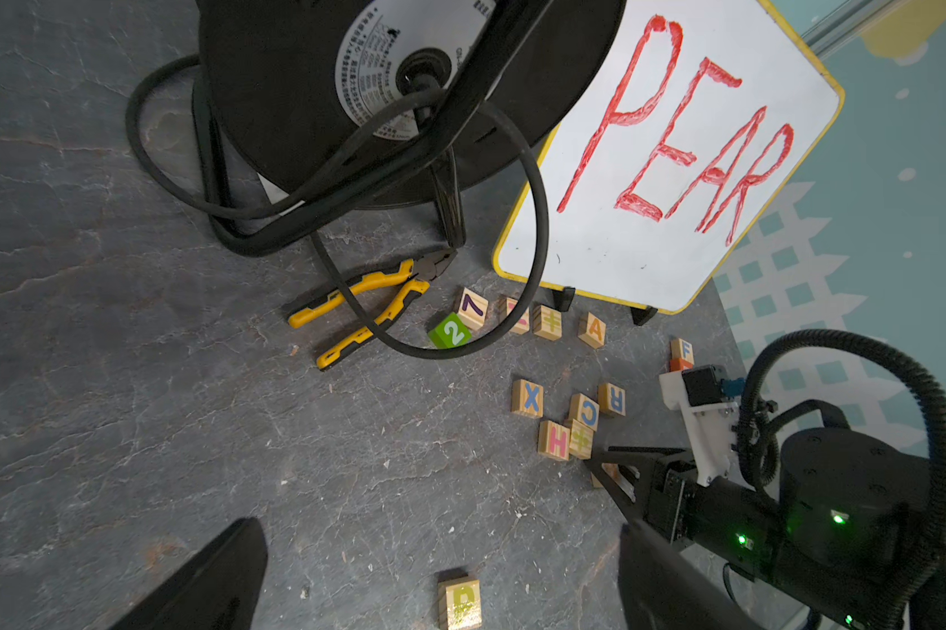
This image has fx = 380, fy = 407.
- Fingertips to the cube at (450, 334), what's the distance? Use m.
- 0.259 metres.
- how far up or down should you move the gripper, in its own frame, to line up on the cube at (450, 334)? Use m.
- Down 0.075 metres.
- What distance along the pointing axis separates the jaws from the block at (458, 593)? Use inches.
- 4.2 inches.
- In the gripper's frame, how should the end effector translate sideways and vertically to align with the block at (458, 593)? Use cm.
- Right 1.5 centimetres; down 20.7 centimetres.
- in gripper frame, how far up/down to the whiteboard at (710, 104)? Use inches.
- Up 4.1 inches.
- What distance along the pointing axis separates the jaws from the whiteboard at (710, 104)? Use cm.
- 34.2 centimetres.
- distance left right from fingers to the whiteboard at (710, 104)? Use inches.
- Right 10.0 inches.
